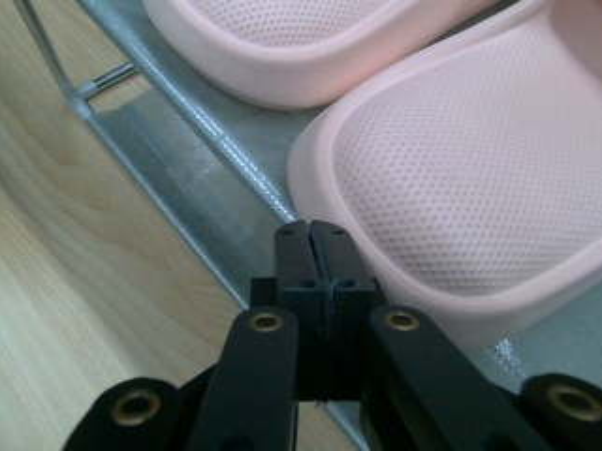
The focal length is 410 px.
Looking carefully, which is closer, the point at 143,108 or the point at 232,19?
the point at 232,19

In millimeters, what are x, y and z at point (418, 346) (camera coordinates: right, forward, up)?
(18, 65, -19)

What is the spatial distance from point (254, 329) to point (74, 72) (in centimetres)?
38.0

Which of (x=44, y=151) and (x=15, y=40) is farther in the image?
(x=15, y=40)

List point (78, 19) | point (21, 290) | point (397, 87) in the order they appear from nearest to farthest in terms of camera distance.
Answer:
point (397, 87) → point (21, 290) → point (78, 19)

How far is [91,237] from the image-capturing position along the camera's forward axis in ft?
0.99

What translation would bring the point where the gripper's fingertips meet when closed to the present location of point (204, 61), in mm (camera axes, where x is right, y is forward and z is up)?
(-33, 18, 60)

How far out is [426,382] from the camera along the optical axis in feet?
0.19

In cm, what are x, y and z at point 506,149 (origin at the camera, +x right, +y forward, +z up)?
(7.1, 14.6, 2.6)

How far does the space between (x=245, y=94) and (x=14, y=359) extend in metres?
0.26

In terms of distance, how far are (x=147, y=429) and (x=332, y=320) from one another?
0.128 ft

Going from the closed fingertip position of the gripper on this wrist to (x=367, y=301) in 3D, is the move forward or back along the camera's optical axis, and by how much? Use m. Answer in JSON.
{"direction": "back", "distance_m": 0.033}

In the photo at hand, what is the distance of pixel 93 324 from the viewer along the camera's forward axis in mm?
281

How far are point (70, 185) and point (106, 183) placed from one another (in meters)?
0.03

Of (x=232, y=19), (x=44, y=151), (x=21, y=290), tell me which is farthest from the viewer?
(x=44, y=151)

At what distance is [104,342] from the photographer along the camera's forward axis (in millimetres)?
278

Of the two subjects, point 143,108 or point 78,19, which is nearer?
point 143,108

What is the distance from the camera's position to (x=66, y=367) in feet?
0.88

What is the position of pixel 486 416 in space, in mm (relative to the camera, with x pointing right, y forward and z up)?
(23, 51, -23)

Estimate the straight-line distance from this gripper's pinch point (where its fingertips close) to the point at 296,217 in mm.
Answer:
10

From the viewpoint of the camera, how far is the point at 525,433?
0.160 ft

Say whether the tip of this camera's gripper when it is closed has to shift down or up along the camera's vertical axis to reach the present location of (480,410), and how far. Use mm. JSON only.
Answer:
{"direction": "down", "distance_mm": 17}

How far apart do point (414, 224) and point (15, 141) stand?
1.138ft

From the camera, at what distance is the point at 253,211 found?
1.087 feet

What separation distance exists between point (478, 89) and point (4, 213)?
0.33m

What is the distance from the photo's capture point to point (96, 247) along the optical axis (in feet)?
0.99

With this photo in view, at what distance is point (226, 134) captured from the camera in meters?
0.14
